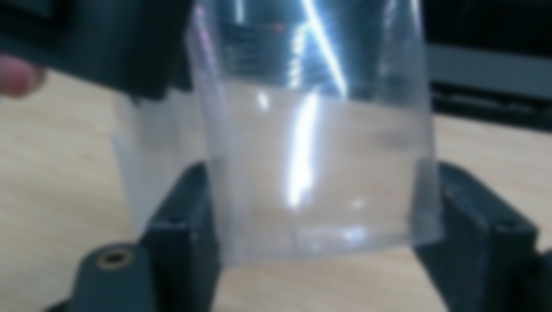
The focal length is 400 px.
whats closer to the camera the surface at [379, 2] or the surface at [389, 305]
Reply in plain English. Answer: The surface at [379, 2] sits closer.
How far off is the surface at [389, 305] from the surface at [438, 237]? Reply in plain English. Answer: ~17.1 cm
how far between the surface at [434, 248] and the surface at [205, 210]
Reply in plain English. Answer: 5.5 cm or so.
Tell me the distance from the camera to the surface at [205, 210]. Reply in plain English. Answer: 8.0 cm or so.
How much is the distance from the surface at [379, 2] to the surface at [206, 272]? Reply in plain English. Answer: Estimated: 6.7 cm.
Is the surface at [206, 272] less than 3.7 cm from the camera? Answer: No
